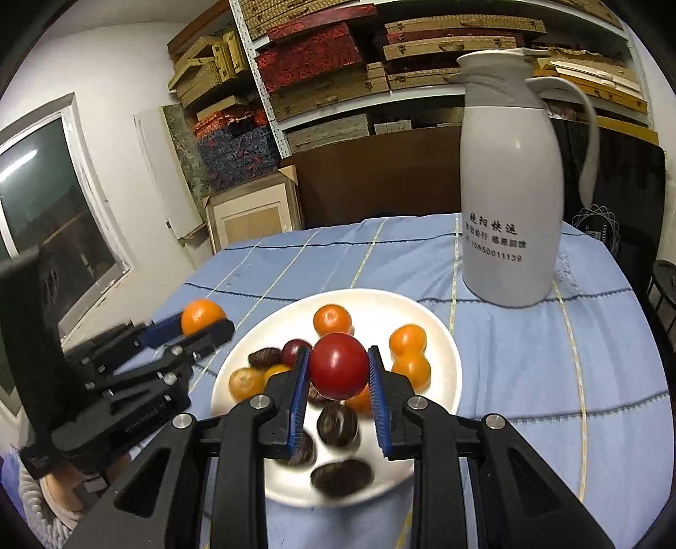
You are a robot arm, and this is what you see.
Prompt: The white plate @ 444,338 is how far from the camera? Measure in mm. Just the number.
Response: 235

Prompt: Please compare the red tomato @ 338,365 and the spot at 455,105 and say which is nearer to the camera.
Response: red tomato @ 338,365

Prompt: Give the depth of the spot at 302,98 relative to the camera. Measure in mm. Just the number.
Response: 889

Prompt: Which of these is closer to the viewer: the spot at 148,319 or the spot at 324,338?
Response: spot at 324,338

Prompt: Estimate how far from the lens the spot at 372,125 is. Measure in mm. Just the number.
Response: 956

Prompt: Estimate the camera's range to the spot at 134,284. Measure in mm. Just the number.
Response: 1048

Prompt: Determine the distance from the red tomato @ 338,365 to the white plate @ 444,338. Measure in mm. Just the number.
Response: 165

